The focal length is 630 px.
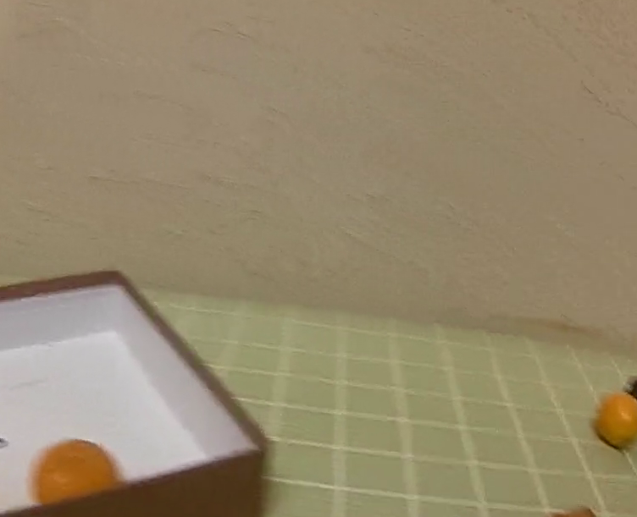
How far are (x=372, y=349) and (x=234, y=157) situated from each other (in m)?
0.177

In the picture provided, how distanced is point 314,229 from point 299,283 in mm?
46

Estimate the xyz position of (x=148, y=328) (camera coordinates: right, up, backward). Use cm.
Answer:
(-9.9, -4.0, -35.7)

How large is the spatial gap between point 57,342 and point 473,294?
1.056 ft

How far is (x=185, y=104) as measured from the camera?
46.2cm

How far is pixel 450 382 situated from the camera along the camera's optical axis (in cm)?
40.7

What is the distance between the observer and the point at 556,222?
48.7 centimetres

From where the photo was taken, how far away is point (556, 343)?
48.4 centimetres

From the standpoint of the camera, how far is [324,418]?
1.152ft

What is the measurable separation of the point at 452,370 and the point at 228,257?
197mm

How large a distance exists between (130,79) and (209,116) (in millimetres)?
67

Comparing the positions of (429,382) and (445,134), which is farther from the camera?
(445,134)

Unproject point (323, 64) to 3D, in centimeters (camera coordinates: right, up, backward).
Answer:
(0.6, 14.4, -45.3)

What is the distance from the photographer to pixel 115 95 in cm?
45.9

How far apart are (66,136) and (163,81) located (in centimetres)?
9.0

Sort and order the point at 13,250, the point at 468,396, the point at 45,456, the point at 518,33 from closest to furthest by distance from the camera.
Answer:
the point at 45,456 < the point at 468,396 < the point at 518,33 < the point at 13,250

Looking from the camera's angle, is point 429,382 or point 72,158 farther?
point 72,158

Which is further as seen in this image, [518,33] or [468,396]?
[518,33]

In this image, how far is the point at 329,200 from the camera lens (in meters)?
0.486

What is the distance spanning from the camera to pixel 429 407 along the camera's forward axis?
374mm

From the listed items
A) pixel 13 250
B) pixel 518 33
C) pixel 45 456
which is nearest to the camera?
pixel 45 456

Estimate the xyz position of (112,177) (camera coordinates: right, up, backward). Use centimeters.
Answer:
(-16.0, 6.8, -47.9)

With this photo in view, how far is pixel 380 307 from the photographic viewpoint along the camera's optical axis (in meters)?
0.513
